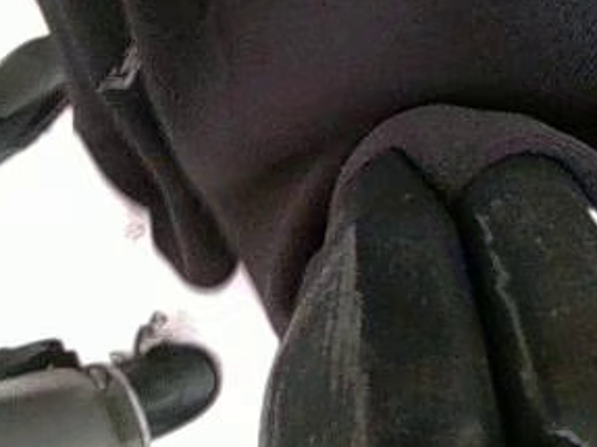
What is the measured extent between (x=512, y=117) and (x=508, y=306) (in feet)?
0.093

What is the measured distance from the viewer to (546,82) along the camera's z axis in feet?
0.296

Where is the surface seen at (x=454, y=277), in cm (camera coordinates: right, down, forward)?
(1.2, 0.4, 6.6)

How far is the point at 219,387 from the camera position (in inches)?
25.30

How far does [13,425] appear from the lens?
310 millimetres

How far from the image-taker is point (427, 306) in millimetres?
62

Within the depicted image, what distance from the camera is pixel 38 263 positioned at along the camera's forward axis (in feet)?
2.414

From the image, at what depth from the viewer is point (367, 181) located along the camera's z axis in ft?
0.267

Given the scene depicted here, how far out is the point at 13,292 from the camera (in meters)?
0.741

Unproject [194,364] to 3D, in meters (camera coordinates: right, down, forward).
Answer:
(-0.077, 0.104, 0.633)

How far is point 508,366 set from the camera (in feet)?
0.198

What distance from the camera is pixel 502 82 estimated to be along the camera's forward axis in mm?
93

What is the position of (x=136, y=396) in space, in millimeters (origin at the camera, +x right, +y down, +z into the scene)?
(-92, 98, 492)
